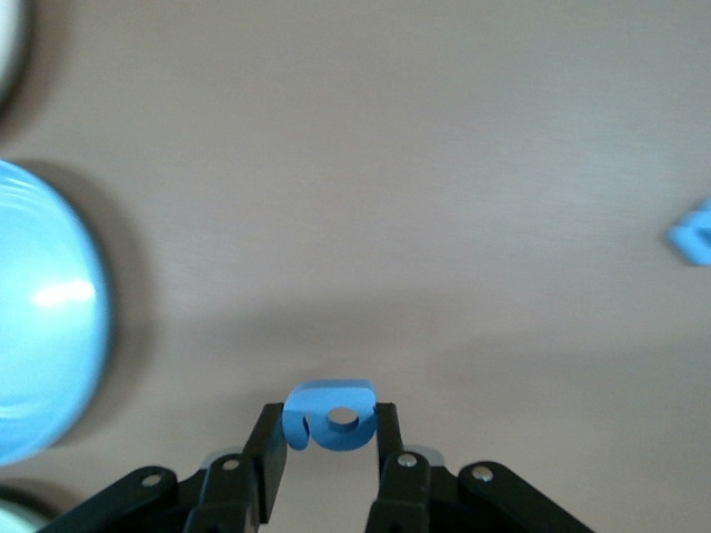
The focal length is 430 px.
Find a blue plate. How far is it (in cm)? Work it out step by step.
Position in the image: (56, 305)
Opposite edges: (55, 191), (55, 441)
Size in the image = 441 - 191 = 250 px
True size ≈ 15.9 cm
Distance = focal length * true size / size in the image = 430 * 15.9 / 250 = 27.3 cm
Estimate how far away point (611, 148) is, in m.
0.226
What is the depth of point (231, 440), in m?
0.259
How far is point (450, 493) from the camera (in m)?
0.109
